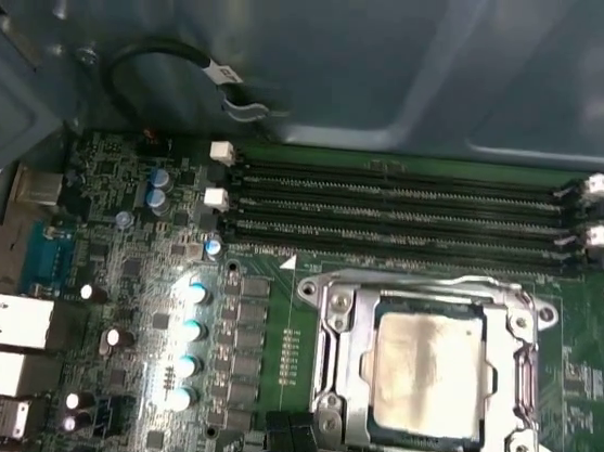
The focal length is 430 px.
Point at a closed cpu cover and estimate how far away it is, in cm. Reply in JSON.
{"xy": [344, 347], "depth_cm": 16.6}
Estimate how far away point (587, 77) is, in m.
0.129
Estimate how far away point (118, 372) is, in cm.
17.2
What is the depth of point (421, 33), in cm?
12.2
